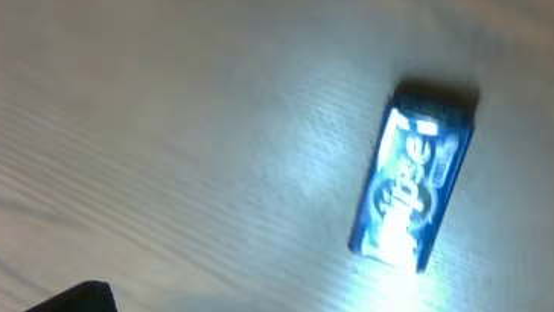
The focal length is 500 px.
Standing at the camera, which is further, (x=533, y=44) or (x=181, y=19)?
(x=181, y=19)

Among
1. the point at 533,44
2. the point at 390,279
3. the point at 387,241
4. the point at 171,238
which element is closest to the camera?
the point at 533,44

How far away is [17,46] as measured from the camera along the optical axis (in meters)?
0.289

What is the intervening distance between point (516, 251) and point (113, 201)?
228 millimetres

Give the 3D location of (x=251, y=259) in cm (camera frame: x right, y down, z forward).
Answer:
(-1.3, 5.9, 29.1)

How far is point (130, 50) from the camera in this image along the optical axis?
0.870 ft

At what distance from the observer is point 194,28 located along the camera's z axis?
248 mm

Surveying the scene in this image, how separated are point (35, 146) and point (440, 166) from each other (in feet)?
0.775

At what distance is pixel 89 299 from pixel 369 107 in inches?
6.51

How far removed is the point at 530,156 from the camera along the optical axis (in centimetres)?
21.4

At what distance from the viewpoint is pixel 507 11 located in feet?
0.639

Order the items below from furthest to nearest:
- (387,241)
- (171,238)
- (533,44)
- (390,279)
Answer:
(171,238) > (390,279) > (387,241) > (533,44)

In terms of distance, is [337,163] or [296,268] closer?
[337,163]

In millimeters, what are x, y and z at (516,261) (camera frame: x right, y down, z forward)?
(120, 53, 235)

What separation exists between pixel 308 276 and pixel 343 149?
81 millimetres

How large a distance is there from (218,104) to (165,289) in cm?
13.2

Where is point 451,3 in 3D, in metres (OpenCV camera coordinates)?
(0.075, -0.065, 0.201)

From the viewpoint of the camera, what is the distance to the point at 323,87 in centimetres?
23.6

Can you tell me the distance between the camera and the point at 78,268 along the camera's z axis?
341mm

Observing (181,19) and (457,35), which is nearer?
(457,35)

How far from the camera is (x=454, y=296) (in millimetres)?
255

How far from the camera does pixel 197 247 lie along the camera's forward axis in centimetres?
30.1

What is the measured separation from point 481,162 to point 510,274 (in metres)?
0.064
